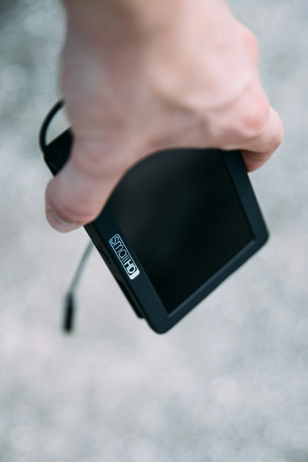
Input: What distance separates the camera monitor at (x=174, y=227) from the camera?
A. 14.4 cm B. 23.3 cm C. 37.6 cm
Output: C
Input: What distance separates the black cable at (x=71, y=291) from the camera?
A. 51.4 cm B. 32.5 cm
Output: A
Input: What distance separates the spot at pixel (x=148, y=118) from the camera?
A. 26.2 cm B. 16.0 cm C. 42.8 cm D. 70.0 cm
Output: A
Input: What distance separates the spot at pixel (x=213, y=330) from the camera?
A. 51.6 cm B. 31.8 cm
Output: A
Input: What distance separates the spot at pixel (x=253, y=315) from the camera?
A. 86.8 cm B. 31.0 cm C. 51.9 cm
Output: C
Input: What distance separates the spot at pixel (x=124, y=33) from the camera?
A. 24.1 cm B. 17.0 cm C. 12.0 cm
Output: A
